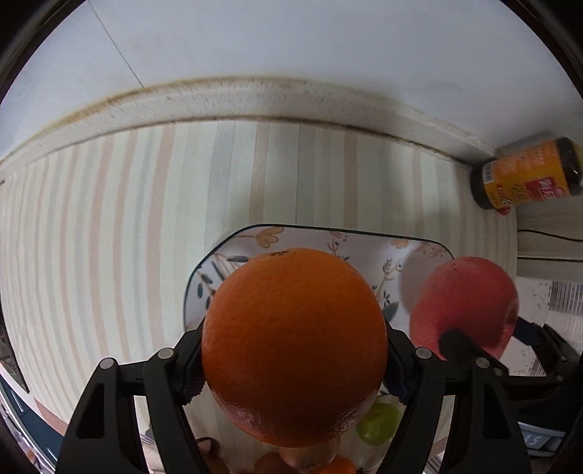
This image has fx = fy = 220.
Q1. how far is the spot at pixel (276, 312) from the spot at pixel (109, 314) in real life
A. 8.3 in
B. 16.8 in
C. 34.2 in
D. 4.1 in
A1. A

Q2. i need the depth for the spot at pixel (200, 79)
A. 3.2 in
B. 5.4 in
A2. B

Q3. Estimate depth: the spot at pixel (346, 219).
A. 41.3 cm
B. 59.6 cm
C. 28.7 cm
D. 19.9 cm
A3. D

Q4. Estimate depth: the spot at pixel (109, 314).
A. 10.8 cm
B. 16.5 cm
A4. B

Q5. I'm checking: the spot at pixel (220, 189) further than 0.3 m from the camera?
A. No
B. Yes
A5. A

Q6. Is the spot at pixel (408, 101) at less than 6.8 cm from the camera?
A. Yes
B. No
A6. B

